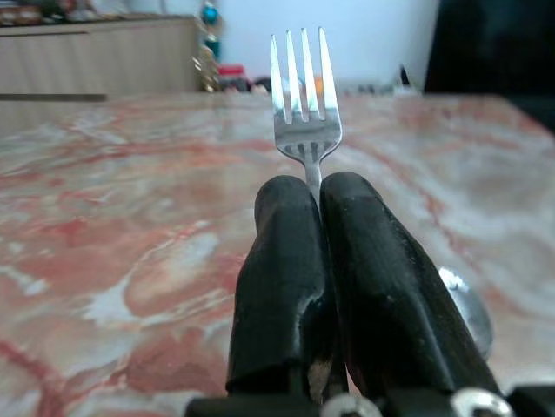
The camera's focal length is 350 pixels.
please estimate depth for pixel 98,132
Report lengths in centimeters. 60.4 centimeters
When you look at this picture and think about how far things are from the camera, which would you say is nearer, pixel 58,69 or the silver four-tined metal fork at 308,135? the silver four-tined metal fork at 308,135
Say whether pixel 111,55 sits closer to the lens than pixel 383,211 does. no
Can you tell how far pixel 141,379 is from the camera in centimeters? 19.2 centimeters
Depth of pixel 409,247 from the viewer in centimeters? 7.1 centimeters
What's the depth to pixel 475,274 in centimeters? 25.8 centimeters
